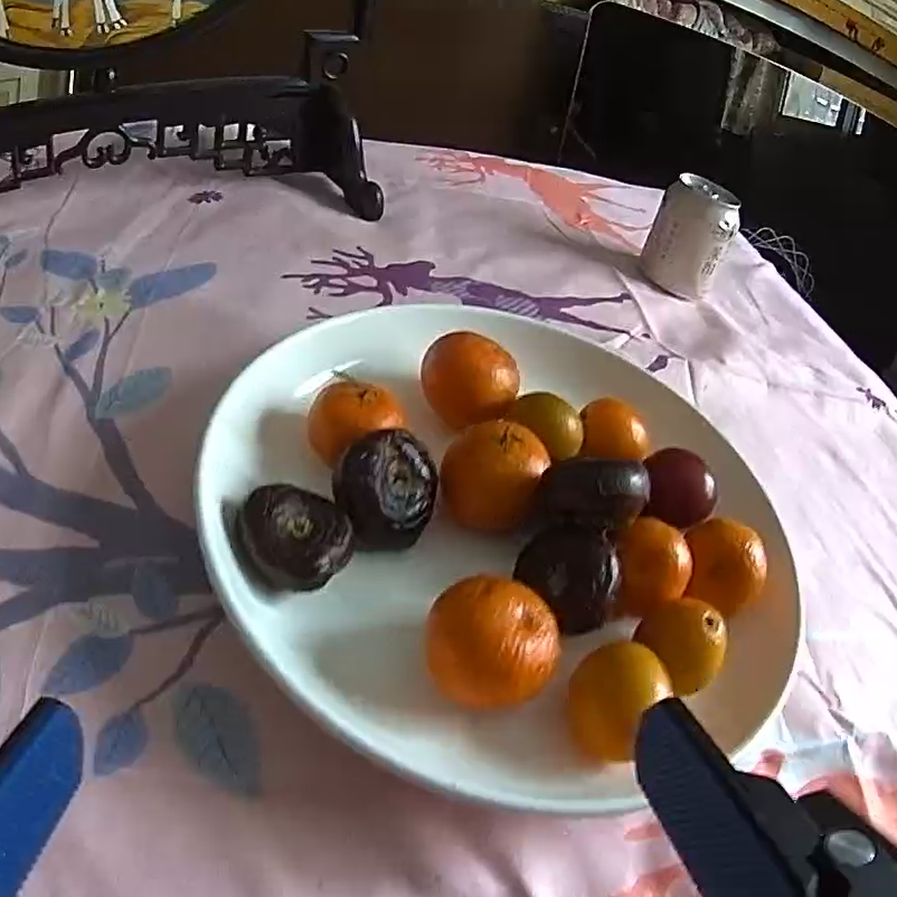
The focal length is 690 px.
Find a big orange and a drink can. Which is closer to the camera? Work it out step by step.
Big orange: pixel (496, 465), depth ~ 25.8 cm
Drink can: pixel (700, 217), depth ~ 43.7 cm
Depths: 25.8 < 43.7
Closer to the camera: big orange
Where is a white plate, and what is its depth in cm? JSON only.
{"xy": [346, 647], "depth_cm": 23.4}
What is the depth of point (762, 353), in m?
0.421
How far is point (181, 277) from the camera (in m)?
0.386
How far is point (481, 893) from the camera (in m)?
0.188
